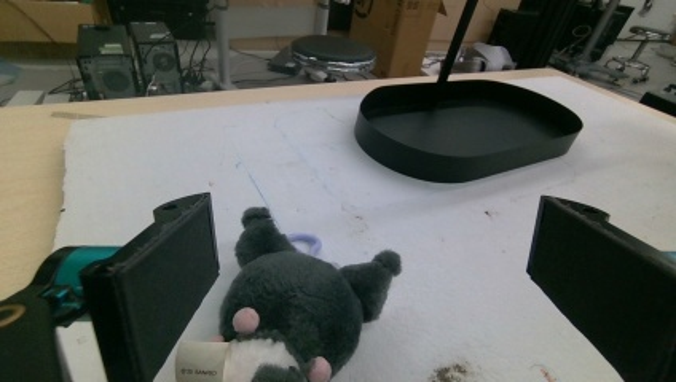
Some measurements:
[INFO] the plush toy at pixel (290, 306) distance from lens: 14.5 cm
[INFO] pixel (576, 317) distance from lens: 8.0 cm
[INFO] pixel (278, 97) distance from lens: 44.0 cm
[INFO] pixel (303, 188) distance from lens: 29.3 cm
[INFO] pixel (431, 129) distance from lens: 40.9 cm
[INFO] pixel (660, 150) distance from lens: 46.7 cm
